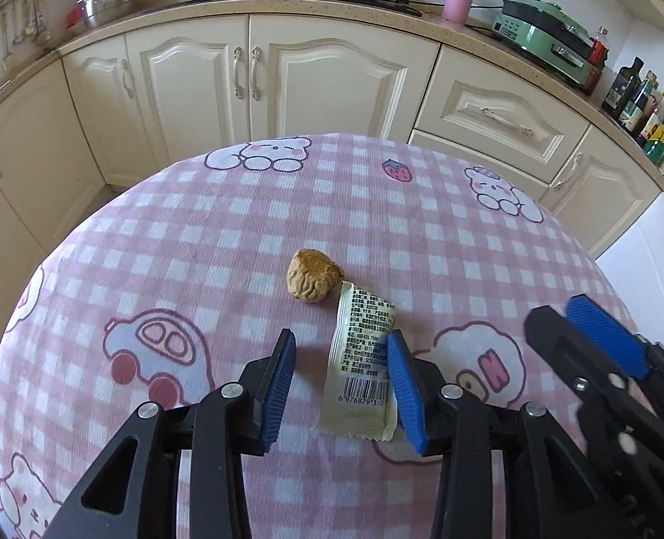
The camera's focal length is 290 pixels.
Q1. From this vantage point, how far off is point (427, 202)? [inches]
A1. 7.6 inches

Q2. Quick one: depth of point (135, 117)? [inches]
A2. 26.9 inches

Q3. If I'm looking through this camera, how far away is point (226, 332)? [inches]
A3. 5.1 inches

